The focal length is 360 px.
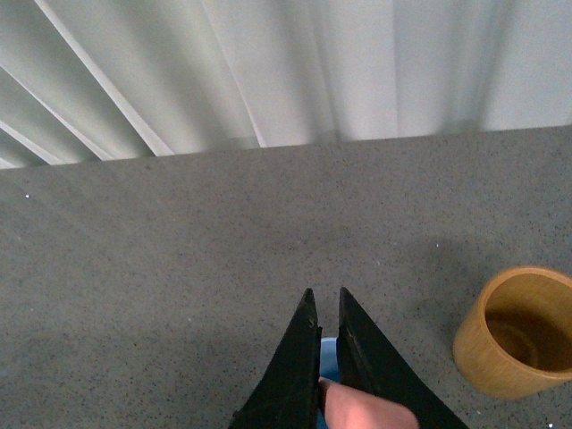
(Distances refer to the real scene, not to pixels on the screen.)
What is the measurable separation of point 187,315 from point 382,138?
14.69 inches

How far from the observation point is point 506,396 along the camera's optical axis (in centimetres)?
30.7

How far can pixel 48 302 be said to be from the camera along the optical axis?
52.1cm

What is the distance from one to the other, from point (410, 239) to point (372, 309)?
4.00 inches

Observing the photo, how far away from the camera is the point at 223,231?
51.2 centimetres

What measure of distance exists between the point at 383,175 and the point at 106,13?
400 mm

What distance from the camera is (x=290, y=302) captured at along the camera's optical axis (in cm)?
43.2

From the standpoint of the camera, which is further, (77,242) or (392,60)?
(77,242)

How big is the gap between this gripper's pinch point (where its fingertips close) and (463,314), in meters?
0.338

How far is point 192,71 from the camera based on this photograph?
51.5 cm

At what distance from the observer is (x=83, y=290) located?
0.517 metres

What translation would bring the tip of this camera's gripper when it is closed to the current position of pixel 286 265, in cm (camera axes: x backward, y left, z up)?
(-36.0, 0.8, -3.7)

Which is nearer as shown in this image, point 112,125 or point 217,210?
point 217,210

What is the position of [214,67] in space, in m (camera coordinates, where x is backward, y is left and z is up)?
(-0.496, 0.101, 0.213)

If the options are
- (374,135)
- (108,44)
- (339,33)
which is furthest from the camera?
(374,135)

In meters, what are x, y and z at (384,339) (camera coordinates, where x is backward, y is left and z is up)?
(-0.077, -0.021, -0.026)

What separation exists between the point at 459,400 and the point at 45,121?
71.1cm

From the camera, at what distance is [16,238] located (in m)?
0.611

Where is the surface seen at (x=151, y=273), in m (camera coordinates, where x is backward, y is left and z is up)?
(-0.504, 0.192, -0.076)

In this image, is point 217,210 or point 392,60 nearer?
point 392,60

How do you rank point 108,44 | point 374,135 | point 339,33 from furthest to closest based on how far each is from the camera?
point 374,135 → point 108,44 → point 339,33

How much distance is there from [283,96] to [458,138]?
0.254 metres

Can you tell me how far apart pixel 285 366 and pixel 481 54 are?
19.37 inches

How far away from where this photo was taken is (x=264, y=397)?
6.2 centimetres

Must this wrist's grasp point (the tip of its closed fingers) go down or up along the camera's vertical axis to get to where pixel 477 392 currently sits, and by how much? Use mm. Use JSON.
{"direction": "down", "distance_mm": 142}

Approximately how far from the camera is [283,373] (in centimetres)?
6.7

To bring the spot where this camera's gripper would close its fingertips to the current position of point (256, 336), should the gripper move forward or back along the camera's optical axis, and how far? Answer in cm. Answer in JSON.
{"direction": "forward", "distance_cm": 31.9}
